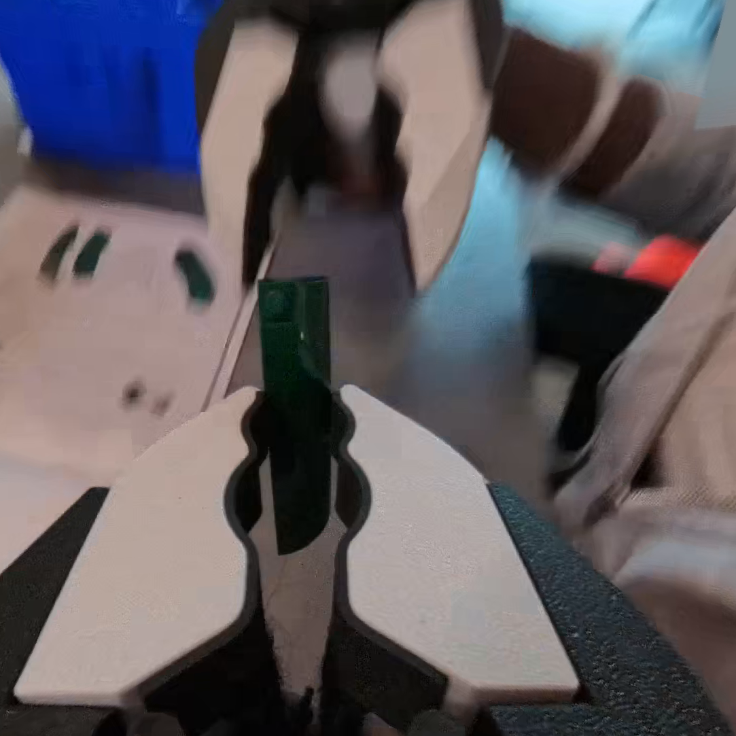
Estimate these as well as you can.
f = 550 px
(1) quick q: pixel (555, 253) under 0.94 m from the cam?
Solution: yes
(2) Does pixel (510, 215) lie beyond 1 m of the camera?
Solution: no
(3) Does the camera see pixel (337, 405) at a greater distance than pixel (527, 373)?
Solution: no
(4) Can you estimate how far pixel (337, 405) is from pixel (555, 253)? Reply in plain English.
Solution: Straight line: 0.387 m.
(5) how far away is pixel (98, 512) from the camera in this shot
Reply in plain English.
Solution: About 0.082 m from the camera.
(6) Which of these is closer to the viewer: pixel (295, 313) or pixel (536, 637)? Reply in plain English.
Solution: Looks like pixel (536, 637).
